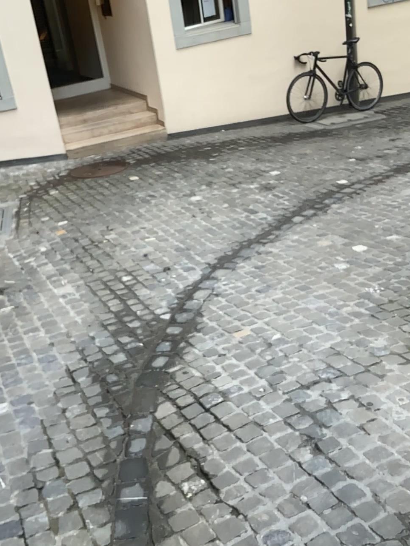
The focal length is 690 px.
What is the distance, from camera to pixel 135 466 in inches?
107

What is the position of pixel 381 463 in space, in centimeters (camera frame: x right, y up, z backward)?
(62, -67, -245)

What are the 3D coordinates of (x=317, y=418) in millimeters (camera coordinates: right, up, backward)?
(452, -585, -2778)

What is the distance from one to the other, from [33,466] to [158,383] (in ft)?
2.44

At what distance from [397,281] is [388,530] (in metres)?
2.18

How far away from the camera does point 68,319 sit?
13.6 feet

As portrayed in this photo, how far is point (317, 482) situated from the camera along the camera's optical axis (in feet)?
7.92

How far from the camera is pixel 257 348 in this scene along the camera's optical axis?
11.4ft

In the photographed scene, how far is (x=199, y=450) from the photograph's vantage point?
108 inches

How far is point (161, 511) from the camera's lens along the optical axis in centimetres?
244

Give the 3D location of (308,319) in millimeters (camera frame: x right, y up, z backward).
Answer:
(552, -251, -3693)

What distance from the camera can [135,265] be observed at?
489 centimetres

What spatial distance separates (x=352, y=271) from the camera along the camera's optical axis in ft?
14.2

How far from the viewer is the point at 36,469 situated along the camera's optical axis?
9.08 ft
